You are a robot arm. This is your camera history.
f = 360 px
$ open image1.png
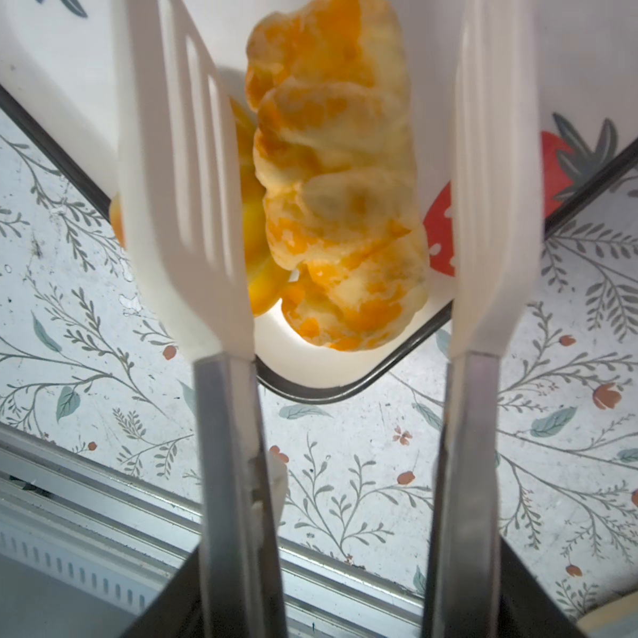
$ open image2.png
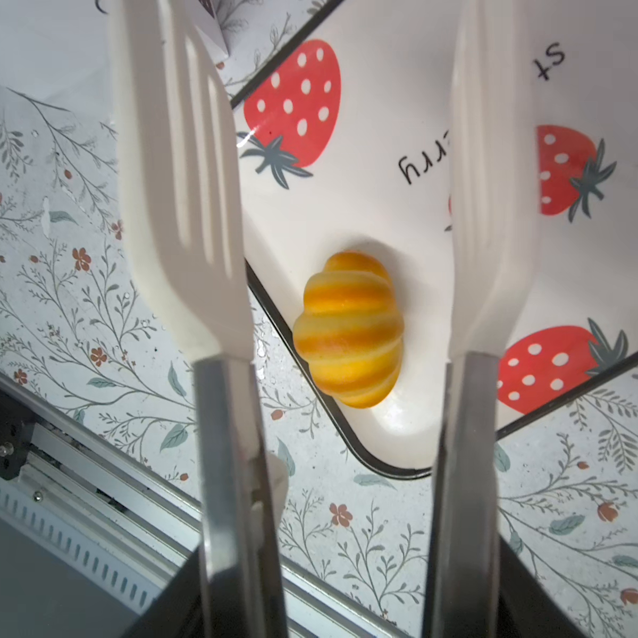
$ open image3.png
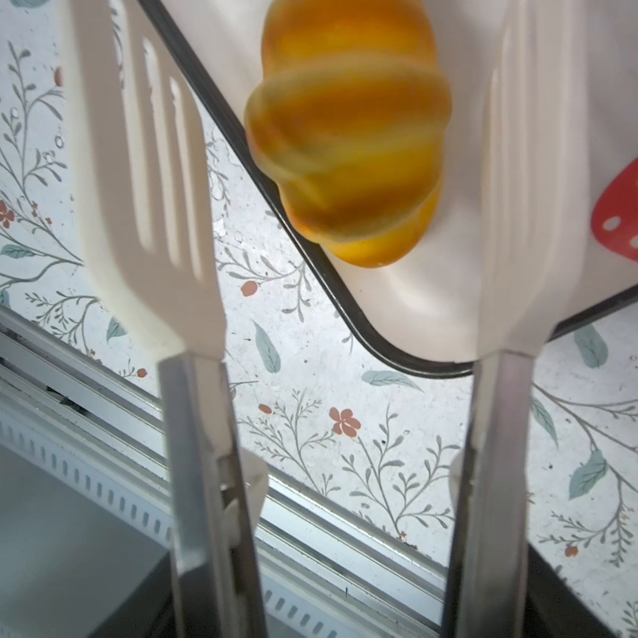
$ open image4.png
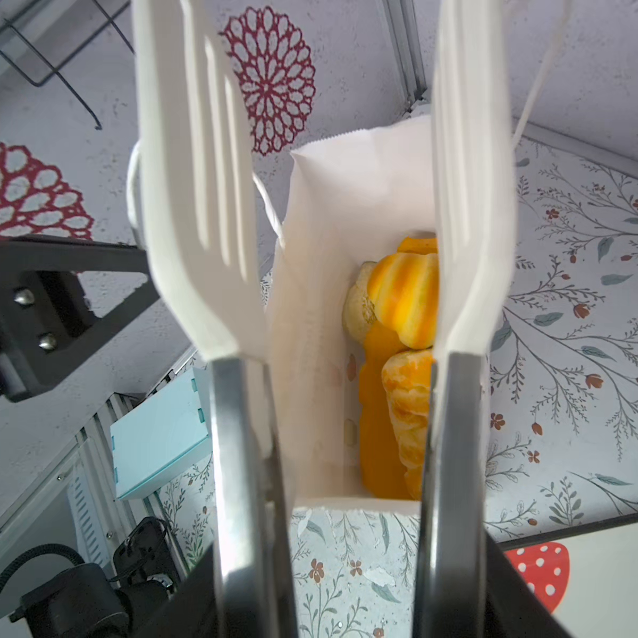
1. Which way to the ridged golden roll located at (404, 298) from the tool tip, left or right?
right
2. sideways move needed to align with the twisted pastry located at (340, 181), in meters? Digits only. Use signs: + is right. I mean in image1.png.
-0.003
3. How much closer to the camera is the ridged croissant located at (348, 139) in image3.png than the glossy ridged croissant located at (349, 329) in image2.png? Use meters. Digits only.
0.097
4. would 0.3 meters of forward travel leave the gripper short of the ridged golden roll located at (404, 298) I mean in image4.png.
nope
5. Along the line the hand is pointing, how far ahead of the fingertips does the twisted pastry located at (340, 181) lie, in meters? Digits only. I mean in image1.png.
0.060
